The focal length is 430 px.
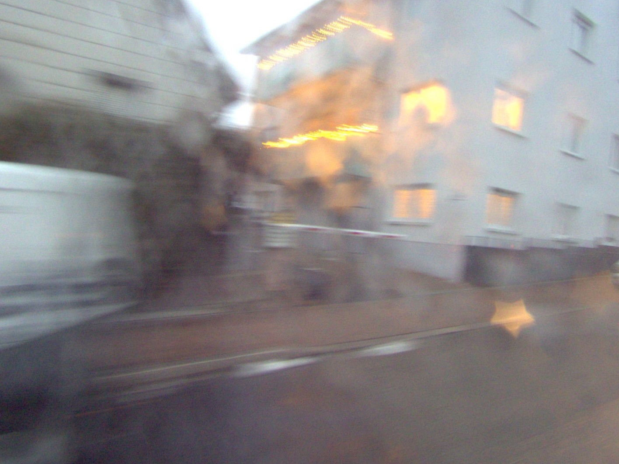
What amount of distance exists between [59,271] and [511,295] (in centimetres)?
949

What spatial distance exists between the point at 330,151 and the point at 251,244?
6.11 m

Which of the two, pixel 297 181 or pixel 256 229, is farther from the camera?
pixel 297 181

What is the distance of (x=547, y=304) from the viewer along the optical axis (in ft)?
29.8

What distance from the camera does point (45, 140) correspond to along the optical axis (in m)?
4.78

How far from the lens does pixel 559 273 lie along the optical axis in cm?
1277

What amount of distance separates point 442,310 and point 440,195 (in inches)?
161

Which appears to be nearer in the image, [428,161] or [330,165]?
[428,161]

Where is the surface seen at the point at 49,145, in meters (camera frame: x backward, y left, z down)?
(-4.79, 3.03, -0.97)

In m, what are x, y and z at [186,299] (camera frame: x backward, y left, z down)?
(-6.58, 1.92, 1.01)

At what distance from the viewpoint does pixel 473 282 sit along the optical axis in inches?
426

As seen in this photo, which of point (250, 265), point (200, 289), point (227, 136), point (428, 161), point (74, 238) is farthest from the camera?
point (428, 161)

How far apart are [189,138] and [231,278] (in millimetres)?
2269

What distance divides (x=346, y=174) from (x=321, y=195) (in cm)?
186

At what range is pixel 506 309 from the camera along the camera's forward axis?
834cm

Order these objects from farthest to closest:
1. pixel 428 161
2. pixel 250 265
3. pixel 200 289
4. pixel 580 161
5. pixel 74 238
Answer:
pixel 580 161
pixel 428 161
pixel 250 265
pixel 200 289
pixel 74 238

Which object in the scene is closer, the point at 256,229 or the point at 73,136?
the point at 73,136

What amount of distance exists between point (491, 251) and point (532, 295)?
133cm

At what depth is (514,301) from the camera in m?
9.02

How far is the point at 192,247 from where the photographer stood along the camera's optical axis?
633cm

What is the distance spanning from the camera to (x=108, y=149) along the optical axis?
5.18m

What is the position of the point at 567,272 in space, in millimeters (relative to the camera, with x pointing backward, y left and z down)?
(-13634, -7725, 1182)

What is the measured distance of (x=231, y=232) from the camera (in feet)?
22.5
